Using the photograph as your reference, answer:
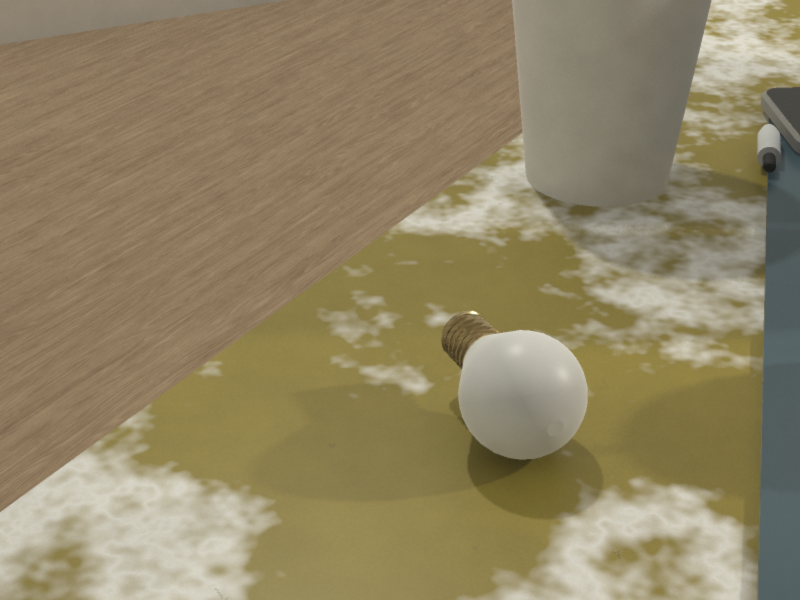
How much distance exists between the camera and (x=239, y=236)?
7.864 feet

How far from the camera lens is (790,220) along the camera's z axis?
1.729 feet

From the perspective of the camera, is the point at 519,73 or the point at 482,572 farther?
the point at 519,73

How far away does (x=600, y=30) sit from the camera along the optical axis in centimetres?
49.9

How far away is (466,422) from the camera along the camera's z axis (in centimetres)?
38.6

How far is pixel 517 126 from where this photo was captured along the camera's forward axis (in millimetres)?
2848

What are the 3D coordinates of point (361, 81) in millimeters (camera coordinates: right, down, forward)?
(-91, -514, 3090)

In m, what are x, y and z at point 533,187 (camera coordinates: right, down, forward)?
(0.057, -0.048, 0.561)

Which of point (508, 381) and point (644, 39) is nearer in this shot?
point (508, 381)

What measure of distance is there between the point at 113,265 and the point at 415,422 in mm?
1960

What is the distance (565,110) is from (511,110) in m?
2.44

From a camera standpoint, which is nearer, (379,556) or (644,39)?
(379,556)

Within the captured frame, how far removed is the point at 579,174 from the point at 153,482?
23.6 cm

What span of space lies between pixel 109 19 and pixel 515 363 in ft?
10.66

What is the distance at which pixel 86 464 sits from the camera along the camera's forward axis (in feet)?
1.29

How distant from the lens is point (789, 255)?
19.72 inches

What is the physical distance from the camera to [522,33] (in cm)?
52.5

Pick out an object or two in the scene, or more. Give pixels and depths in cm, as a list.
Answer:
- plug (768, 147): 56.7 cm
